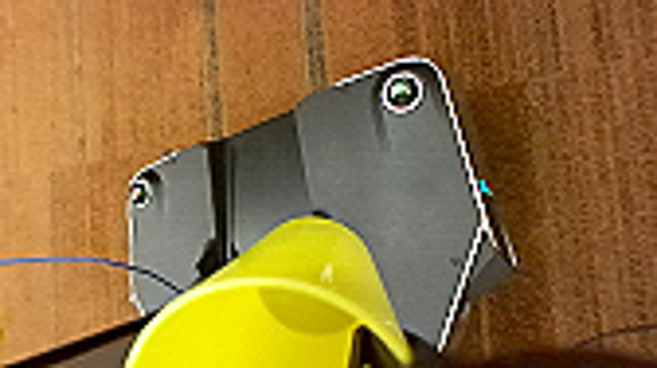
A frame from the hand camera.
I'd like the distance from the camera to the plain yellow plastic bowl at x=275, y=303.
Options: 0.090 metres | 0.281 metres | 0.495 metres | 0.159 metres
0.159 metres

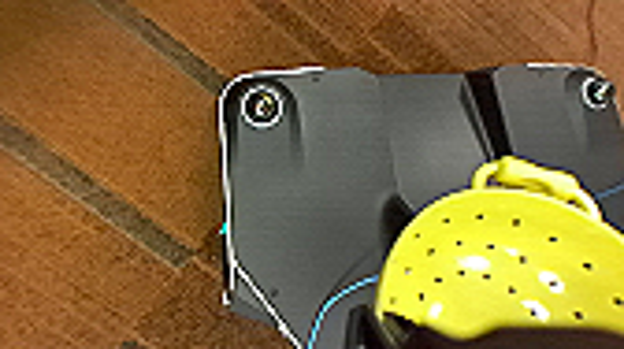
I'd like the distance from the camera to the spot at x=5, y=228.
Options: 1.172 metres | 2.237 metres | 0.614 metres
0.614 metres

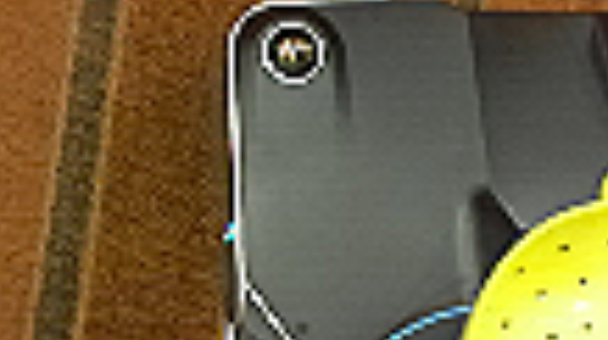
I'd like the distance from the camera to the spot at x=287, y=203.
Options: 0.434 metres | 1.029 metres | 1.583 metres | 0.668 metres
0.434 metres

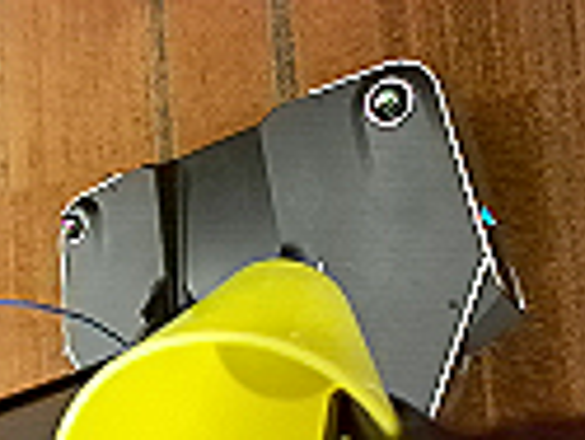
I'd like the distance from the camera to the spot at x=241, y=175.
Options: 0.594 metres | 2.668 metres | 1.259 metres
0.594 metres

